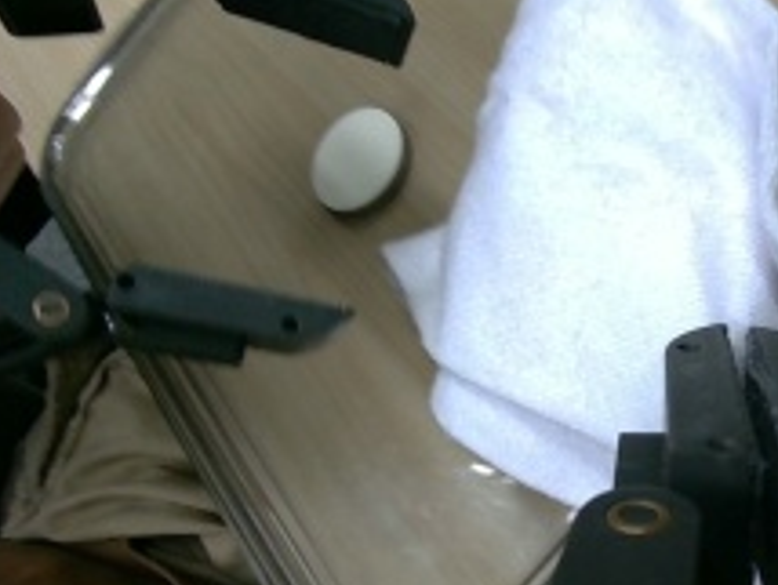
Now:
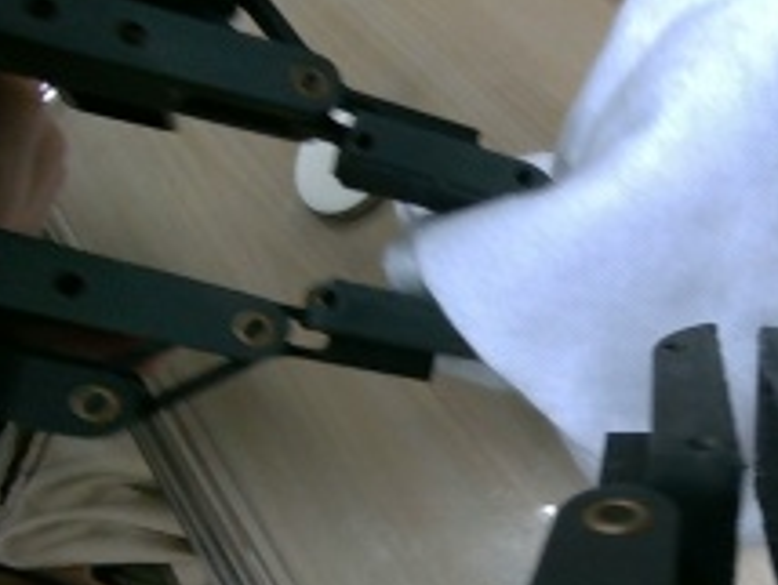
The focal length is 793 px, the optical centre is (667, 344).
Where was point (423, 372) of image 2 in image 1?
moved
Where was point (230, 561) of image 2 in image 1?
[257, 527]
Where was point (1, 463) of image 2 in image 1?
[39, 450]
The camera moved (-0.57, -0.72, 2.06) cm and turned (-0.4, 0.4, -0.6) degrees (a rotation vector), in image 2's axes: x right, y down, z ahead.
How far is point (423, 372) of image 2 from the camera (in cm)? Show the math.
Same point in image 1: it moved, so can't triangulate
Estimated depth: about 13.9 cm
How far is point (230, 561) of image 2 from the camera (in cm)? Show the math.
Same point in image 1: (257, 527)
Lens distortion: small
Corrected for the turn = (257, 527) rotated by (0.4, -0.4, 0.6) degrees = (249, 517)
Parallax in y = 517 - 561 = -44 px
Pixels from centre = 517 - 344 = 173 px
Depth = (focal length * move down - pixels from centre * move ahead) / parallax = (793 * (-0.72) - 173 * 2.06) / (-44) = (-570.96 - 356.38) / (-44) = -927.34 / (-44) = 21.1 cm
